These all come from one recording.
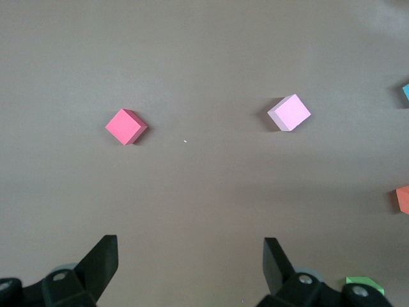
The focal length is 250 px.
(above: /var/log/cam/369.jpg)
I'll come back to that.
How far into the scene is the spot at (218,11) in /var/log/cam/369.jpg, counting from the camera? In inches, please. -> I'd estimate 23.3 inches.
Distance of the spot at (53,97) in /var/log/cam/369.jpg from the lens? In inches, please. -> Around 24.0 inches.
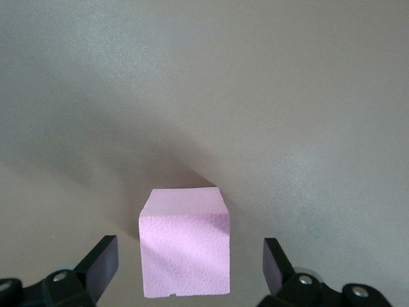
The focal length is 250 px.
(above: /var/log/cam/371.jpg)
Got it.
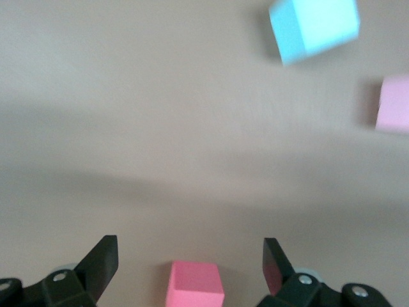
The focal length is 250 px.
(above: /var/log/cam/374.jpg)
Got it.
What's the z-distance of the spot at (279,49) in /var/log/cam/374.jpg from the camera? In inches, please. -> Around 11.3 inches.
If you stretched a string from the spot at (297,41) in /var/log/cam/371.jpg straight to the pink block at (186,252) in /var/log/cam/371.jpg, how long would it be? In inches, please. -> Roughly 7.5 inches.
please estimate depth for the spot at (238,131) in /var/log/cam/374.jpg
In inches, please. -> Depth: 12.0 inches.
